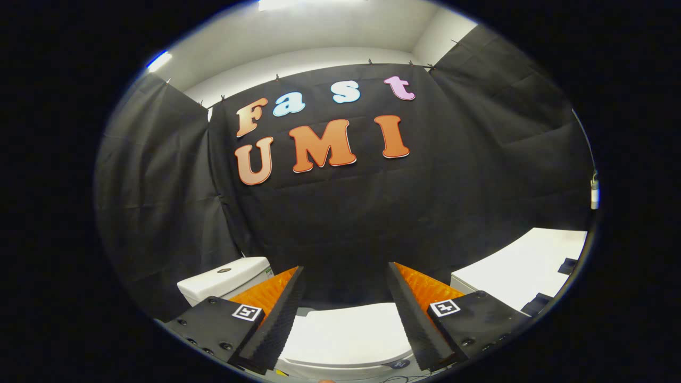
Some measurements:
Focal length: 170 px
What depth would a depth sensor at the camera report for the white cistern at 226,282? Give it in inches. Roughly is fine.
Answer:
14 in from the camera.
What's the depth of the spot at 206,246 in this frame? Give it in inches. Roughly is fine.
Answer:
Approximately 36 in.
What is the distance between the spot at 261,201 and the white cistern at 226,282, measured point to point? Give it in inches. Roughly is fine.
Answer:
31 in
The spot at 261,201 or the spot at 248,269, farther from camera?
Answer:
Probably the spot at 261,201.
